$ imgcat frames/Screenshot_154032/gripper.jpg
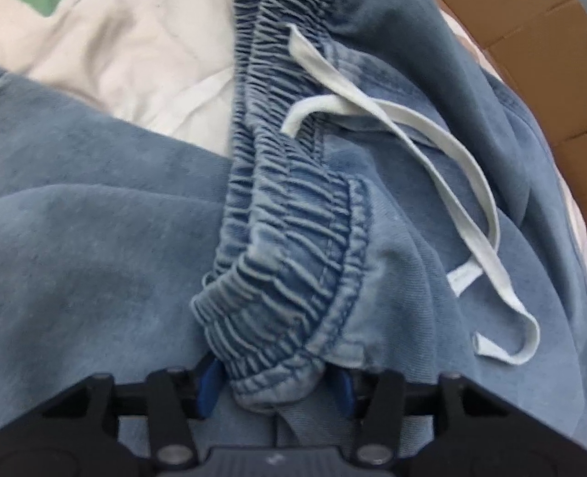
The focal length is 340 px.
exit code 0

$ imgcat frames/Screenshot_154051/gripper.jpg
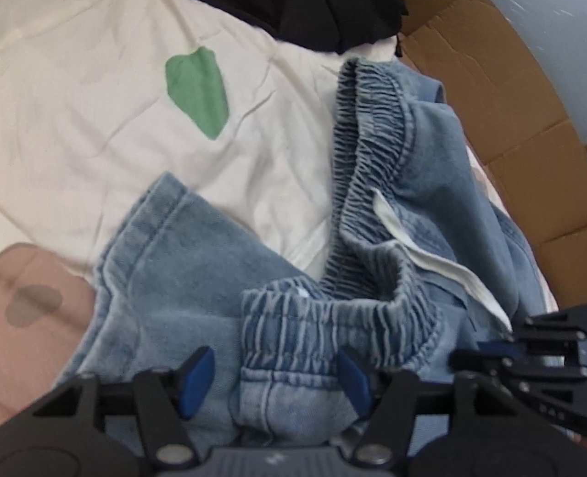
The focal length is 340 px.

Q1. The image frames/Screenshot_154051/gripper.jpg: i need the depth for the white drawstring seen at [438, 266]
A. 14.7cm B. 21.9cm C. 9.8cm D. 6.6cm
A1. B

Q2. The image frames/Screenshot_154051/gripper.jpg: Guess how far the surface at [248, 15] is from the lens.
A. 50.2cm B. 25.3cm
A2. B

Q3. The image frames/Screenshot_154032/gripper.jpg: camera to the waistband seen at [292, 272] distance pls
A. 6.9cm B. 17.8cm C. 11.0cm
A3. C

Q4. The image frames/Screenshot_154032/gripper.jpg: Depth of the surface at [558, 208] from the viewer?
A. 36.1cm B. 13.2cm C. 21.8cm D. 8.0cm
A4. C

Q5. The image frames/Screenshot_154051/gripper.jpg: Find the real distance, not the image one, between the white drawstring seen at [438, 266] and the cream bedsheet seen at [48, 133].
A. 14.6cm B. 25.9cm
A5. B

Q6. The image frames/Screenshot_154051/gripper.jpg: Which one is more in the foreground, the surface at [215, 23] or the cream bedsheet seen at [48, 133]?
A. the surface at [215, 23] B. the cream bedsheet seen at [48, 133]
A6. B

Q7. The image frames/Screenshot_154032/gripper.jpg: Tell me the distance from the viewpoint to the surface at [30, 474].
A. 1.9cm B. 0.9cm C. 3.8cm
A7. C

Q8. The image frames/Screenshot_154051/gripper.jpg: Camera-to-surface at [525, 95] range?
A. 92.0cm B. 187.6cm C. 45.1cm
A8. C

